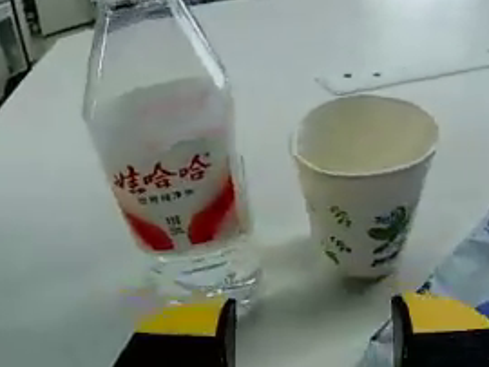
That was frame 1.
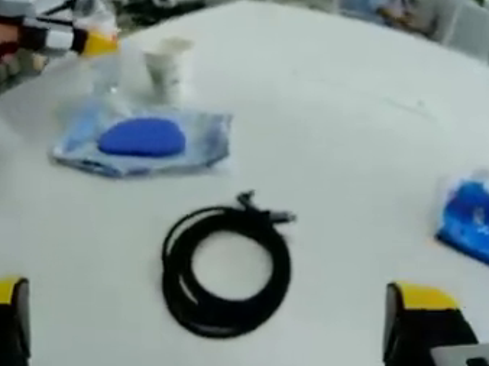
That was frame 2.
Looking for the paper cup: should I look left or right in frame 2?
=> left
